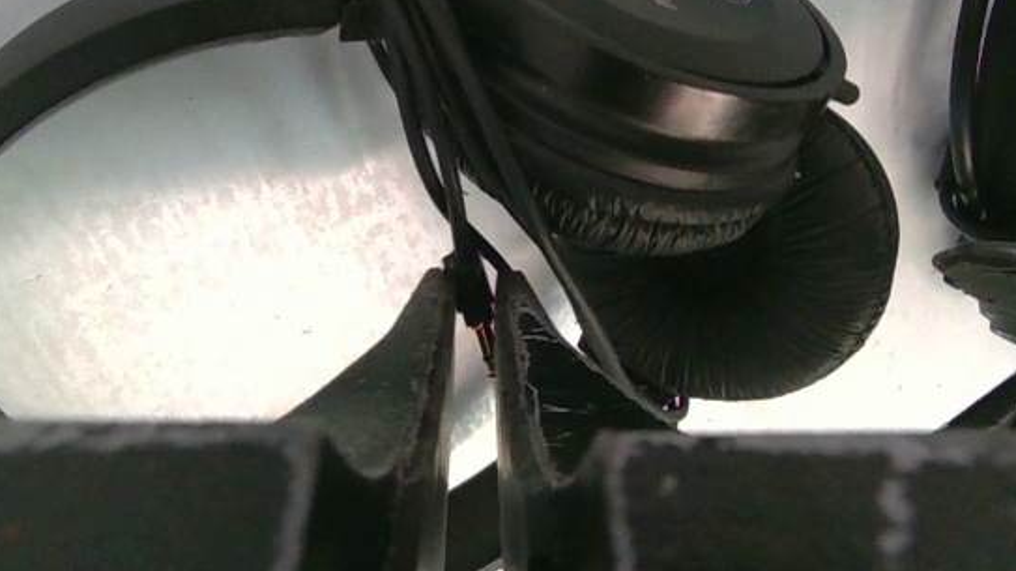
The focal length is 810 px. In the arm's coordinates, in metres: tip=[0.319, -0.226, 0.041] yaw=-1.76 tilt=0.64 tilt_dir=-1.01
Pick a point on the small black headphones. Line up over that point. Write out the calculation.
Small black headphones: pixel (650, 57)
Where the gripper would land: (402, 210)
Offset right in the picture ≈ 0.010 m
Offset up in the picture ≈ 0.051 m
Picture right, in the arm's axes = (cos(yaw), sin(yaw)) = (cos(-1.76), sin(-1.76)) = (-0.188, -0.982)
Picture up, in the arm's axes = (-sin(yaw), cos(yaw)) = (0.982, -0.188)
Move = offset right × picture right + offset up × picture up = 0.010 × (-0.188, -0.982) + 0.051 × (0.982, -0.188) = (0.048, -0.019) m
Target = tip + move = (0.319, -0.226) + (0.048, -0.019) = (0.367, -0.245) m
Length of the move = √(0.048² + (-0.019)²) = 0.052 m
Lined up already (within 0.02 m)? 0.052 ≥ 0.02, so no
